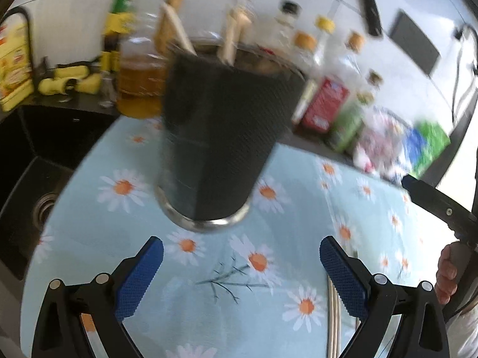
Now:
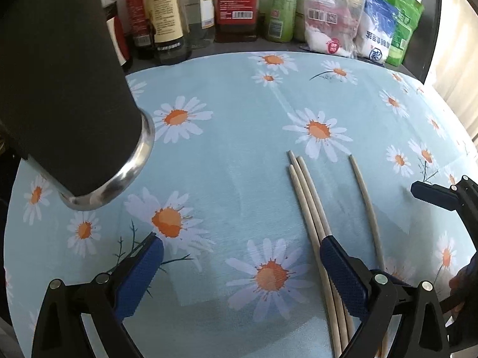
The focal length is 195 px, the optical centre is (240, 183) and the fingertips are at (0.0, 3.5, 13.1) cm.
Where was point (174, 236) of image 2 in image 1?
[261, 271]
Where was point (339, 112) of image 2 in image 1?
[359, 222]
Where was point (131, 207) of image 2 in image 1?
[233, 244]
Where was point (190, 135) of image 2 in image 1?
[277, 211]
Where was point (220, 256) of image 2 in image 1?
[285, 289]
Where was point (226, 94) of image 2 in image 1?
[299, 189]
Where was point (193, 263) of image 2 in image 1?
[269, 289]
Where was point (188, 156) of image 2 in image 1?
[274, 225]
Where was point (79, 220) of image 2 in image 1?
[183, 236]
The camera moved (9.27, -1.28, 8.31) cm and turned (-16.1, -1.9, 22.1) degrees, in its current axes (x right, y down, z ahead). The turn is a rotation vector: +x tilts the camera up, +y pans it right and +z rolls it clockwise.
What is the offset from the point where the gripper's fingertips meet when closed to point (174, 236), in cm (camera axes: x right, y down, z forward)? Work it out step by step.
Same point in image 1: (261, 271)
Lens distortion: too large to triangulate
Depth ~ 11.8 cm
Right of the camera ~ -4.3 cm
Down from the camera ~ 3.4 cm
Offset = (right, down, depth) - fingertips = (-4.3, 3.4, 11.8) - (0.0, 3.5, 13.1) = (-4.3, -0.1, -1.3) cm
Is that point where the fingertips would close? maybe
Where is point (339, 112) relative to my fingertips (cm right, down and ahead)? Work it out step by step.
Same point in image 1: (359, 222)
Lens distortion: too large to triangulate
Depth ~ 18.3 cm
Right of the camera ~ 10.8 cm
Down from the camera ~ -7.8 cm
Offset = (right, down, depth) - fingertips = (10.8, -7.8, 18.3) - (0.0, 3.5, 13.1) = (10.8, -11.3, 5.2) cm
Is that point where the fingertips would close? no
